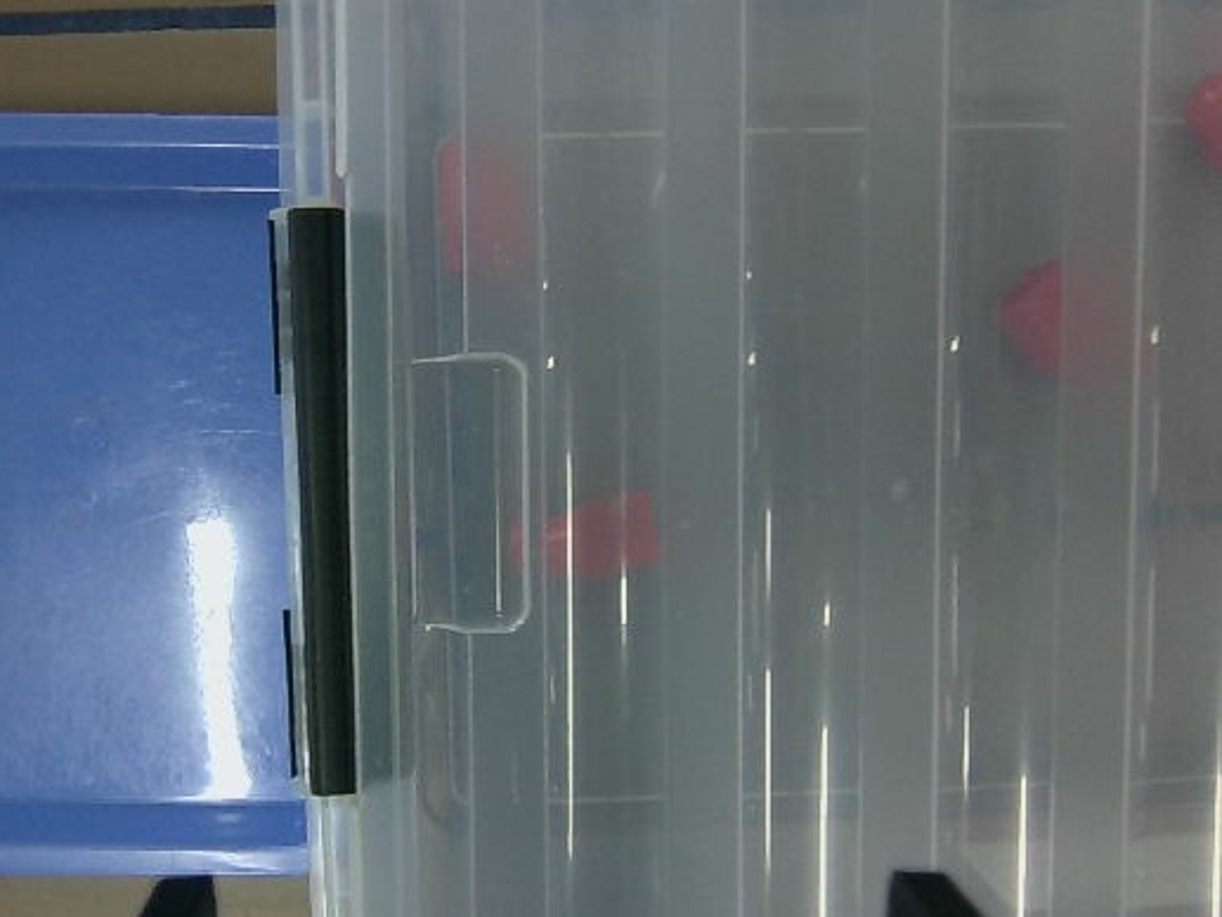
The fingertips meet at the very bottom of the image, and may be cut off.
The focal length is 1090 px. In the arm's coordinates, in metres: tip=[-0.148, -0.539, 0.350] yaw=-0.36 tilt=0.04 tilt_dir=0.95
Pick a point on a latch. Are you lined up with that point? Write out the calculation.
Latch: at (322, 509)
Going straight down, the gripper lands at: (493, 567)
Gap right in the picture ≈ -0.056 m
Gap up in the picture ≈ 0.042 m
Picture right, in the arm's axes = (cos(yaw), sin(yaw)) = (cos(-0.36), sin(-0.36)) = (0.936, -0.352)
Picture up, in the arm's axes = (-sin(yaw), cos(yaw)) = (0.352, 0.936)
Move = gap right · picture right + gap up · picture up = -0.056 · (0.936, -0.352) + 0.042 · (0.352, 0.936) = (-0.038, 0.059) m
Target = tip + move = (-0.148, -0.539) + (-0.038, 0.059) = (-0.186, -0.480) m
Distance to move = √((-0.038)² + 0.059²) = 0.070 m
Lined up (within 0.02 m)? 0.070 ≥ 0.02, so no
